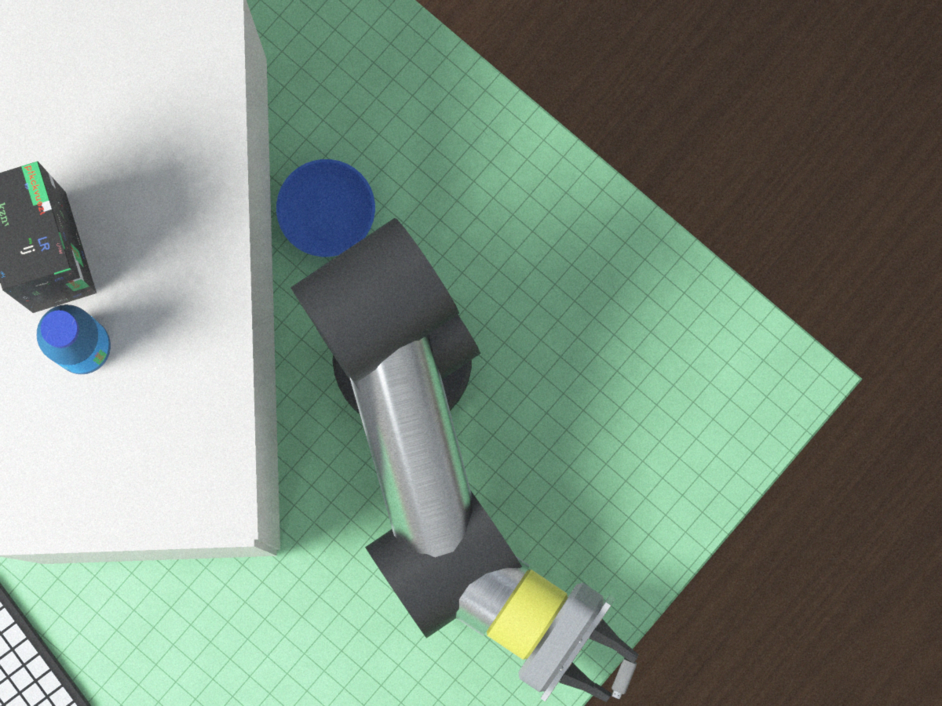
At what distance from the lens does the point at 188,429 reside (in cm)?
239.4

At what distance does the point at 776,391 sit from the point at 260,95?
58.0cm

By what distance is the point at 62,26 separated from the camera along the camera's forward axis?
2.430 metres

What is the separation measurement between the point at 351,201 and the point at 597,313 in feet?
0.873

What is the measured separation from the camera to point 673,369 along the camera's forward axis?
2694mm

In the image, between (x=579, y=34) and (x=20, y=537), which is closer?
(x=20, y=537)

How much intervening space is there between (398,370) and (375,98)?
0.394 metres

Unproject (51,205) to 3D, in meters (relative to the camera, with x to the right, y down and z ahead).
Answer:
(-0.344, -0.121, 2.251)

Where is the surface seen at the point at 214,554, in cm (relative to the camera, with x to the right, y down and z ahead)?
(-24.0, 19.0, 257.8)

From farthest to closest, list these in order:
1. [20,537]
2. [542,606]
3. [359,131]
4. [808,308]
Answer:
1. [808,308]
2. [359,131]
3. [542,606]
4. [20,537]

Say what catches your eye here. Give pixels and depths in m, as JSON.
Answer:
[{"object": "bowl", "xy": [325, 207], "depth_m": 2.706}, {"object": "box", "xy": [39, 242], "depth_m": 2.247}]

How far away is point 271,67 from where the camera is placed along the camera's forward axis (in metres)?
2.724

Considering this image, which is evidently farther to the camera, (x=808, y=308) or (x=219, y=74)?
(x=808, y=308)

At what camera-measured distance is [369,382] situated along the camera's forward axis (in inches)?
96.18

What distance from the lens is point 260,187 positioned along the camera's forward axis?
8.428ft

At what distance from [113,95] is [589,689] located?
0.708 metres

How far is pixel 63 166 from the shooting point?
2.418 metres

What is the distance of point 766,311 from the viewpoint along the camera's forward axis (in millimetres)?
2701
